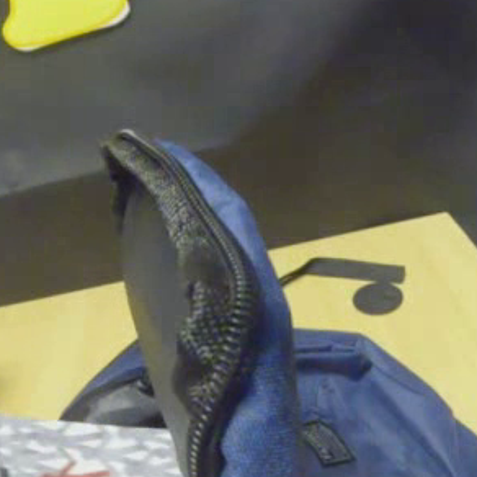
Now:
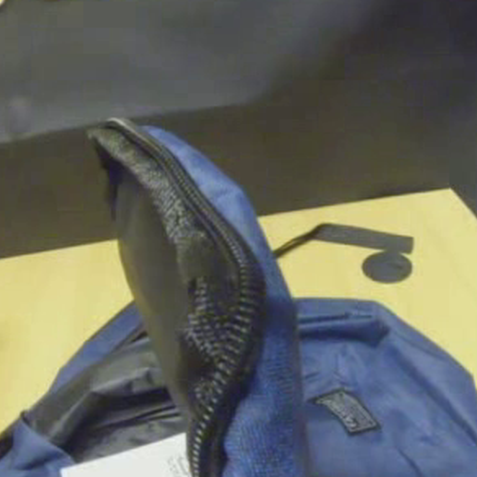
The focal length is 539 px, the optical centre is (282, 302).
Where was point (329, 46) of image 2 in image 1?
[303, 80]
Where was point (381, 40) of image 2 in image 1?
[355, 69]
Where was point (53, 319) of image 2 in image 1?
[60, 361]
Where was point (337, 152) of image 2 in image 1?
[325, 184]
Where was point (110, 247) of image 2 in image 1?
[115, 285]
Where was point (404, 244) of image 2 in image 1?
[395, 273]
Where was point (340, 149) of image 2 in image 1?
[328, 181]
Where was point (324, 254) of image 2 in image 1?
[315, 288]
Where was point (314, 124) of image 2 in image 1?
[299, 159]
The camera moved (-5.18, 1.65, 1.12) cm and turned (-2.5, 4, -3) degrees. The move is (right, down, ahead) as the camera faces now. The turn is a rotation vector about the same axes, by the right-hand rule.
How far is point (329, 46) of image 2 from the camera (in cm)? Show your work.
Match in image 1: (303, 80)
Lens distortion: too large to triangulate
Estimated depth ≈ 54.3 cm
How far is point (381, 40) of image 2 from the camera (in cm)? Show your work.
Match in image 1: (355, 69)
Lens distortion: too large to triangulate
Estimated depth ≈ 54.1 cm
